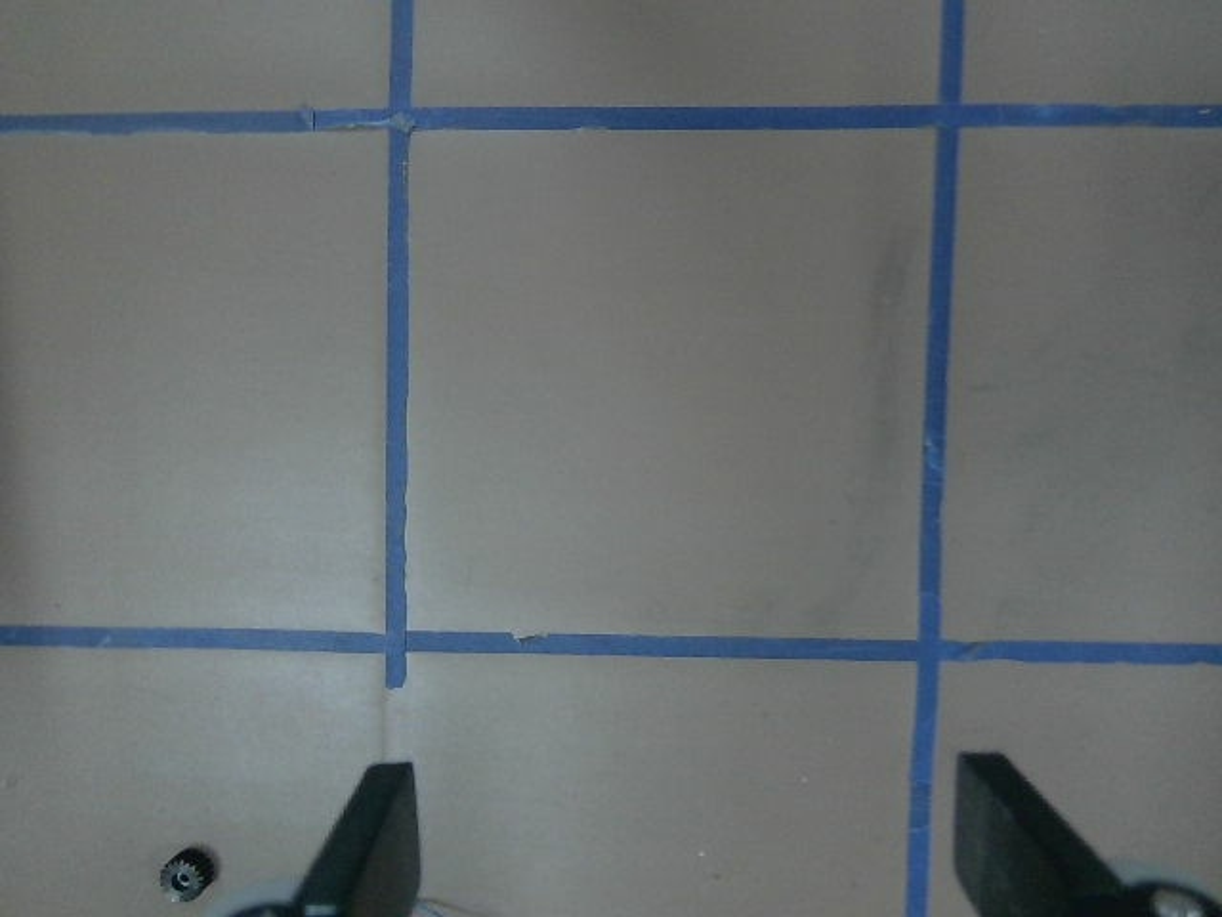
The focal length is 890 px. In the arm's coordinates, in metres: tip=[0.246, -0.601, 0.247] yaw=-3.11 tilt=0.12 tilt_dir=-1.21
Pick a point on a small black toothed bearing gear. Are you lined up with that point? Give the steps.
Small black toothed bearing gear: pixel (188, 870)
Going straight down, the gripper lands at: (664, 584)
Gap right in the image: about -0.229 m
Gap up in the image: about -0.133 m
Image right, in the arm's axes = (cos(yaw), sin(yaw)) = (cos(-3.11), sin(-3.11)) = (-1.000, -0.032)
Image up, in the arm's axes = (-sin(yaw), cos(yaw)) = (0.032, -1.000)
Move = gap right * image right + gap up * image up = -0.229 * (-1.000, -0.032) + (-0.133) * (0.032, -1.000) = (0.225, 0.140) m
New position = tip + move = (0.246, -0.601) + (0.225, 0.140) = (0.471, -0.461) m
Length of the move = sqrt(0.225^2 + 0.140^2) = 0.265 m
Lined up (within 0.02 m)? 0.265 >= 0.02, so no
